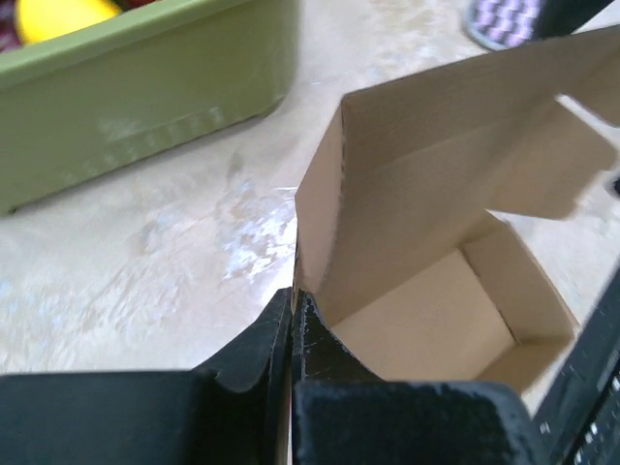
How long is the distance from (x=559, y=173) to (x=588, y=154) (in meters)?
0.019

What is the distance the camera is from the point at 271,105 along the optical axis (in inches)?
13.25

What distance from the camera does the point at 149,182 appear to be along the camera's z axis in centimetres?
34.2

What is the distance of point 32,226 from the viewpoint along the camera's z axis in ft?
1.080

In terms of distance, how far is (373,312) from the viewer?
296mm

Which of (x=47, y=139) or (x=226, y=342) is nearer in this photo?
(x=47, y=139)

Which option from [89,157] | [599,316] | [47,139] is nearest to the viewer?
[47,139]

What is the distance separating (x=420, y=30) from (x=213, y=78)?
0.244m

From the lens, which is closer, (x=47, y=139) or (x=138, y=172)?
(x=47, y=139)

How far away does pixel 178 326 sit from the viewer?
312 millimetres

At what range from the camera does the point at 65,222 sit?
33.1 cm

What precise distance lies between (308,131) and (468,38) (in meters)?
0.200

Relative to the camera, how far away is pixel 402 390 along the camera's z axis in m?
0.033

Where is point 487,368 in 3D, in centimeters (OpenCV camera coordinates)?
(13.4, 10.4, 29.3)

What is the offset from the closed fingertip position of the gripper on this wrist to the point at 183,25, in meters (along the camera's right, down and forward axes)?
(-0.066, -0.141, 0.060)

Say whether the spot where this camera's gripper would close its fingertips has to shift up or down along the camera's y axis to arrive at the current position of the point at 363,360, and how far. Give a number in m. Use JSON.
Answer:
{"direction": "down", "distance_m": 0.070}

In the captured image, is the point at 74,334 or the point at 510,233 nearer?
the point at 510,233

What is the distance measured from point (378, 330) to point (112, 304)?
8.68 inches

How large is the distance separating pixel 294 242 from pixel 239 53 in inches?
6.08

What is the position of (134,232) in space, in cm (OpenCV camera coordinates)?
(-16.0, -0.3, 33.0)

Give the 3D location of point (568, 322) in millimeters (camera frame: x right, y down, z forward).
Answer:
(175, 60, 259)

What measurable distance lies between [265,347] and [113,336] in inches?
10.80

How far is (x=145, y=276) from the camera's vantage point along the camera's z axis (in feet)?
1.053

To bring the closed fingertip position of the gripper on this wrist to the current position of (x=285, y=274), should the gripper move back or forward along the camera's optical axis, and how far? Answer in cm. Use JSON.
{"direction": "forward", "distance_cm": 17.5}

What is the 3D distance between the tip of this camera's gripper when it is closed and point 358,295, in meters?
0.124

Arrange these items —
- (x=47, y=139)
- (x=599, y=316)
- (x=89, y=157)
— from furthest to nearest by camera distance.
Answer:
(x=599, y=316) > (x=89, y=157) > (x=47, y=139)

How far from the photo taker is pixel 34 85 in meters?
0.204
